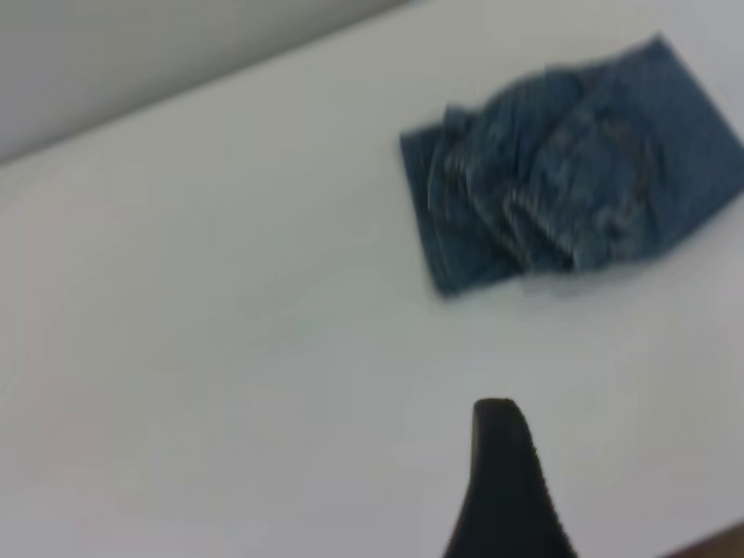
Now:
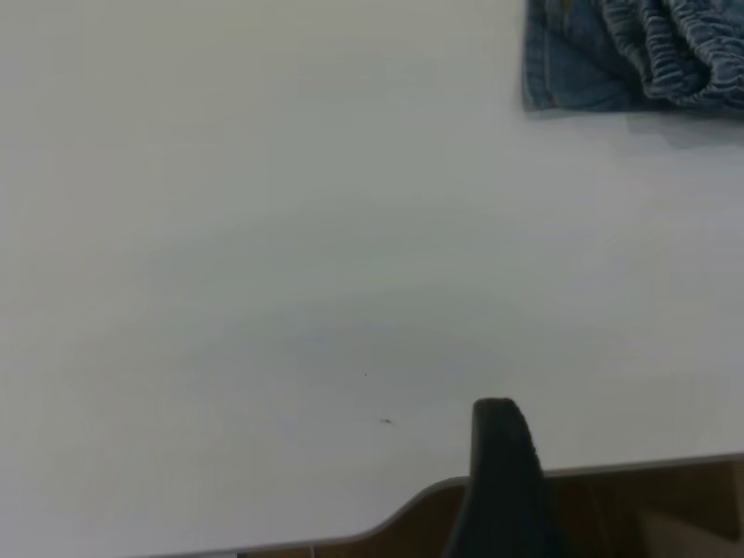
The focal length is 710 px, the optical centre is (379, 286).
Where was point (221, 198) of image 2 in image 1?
[187, 482]
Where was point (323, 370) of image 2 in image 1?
out of view
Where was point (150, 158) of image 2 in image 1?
[113, 462]
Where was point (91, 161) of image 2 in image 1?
[62, 482]
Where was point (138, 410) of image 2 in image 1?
out of view
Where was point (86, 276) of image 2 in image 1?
out of view
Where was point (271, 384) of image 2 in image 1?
out of view
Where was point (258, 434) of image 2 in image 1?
out of view
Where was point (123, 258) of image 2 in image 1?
out of view
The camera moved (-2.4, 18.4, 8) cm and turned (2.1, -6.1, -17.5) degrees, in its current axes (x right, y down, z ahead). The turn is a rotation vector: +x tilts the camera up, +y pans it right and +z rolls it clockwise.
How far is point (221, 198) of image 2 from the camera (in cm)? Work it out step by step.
Match in image 1: (187, 482)
Lens distortion: small
With the camera's turn undone = (187, 482) rotated by (-2.1, 6.1, 17.5) degrees = (211, 450)
Shift in y = 450 − 198 = 252 px
Pixels from centre = 450 − 286 = 164 px
Depth = (focal length × move down − pixels from centre × move ahead) / shift = (710 × 18.4 − 164 × 8) / 252 = (13064 − 1312) / 252 = 11752 / 252 = 46.6 cm
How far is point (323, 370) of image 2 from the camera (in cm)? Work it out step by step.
Match in image 1: out of view, so can't triangulate
Estimated depth ≈ 40.5 cm
